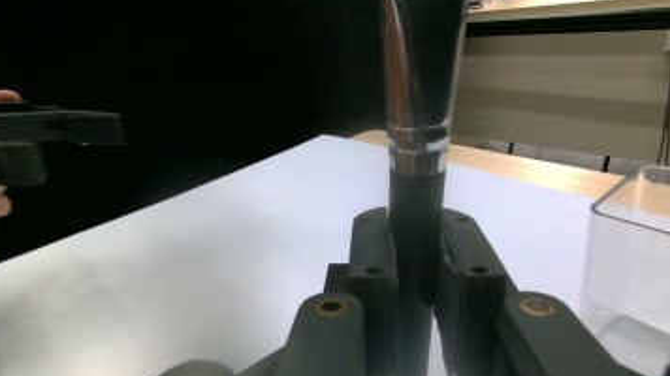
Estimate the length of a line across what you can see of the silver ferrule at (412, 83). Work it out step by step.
Real span ≈ 1.1 cm
Edges: (386, 83), (454, 83)
Span in the image = 454 - 386 = 68 px
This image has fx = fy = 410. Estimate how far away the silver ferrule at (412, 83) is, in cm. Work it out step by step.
Depth = focal length × real span / span in the image = 410 × 1.1 / 68 = 6.6 cm
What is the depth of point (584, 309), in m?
0.20
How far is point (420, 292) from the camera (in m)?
0.09
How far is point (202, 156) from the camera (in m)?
0.94
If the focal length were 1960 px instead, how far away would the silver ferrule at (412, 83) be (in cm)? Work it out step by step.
Depth = focal length × real span / span in the image = 1960 × 1.1 / 68 = 31.7 cm
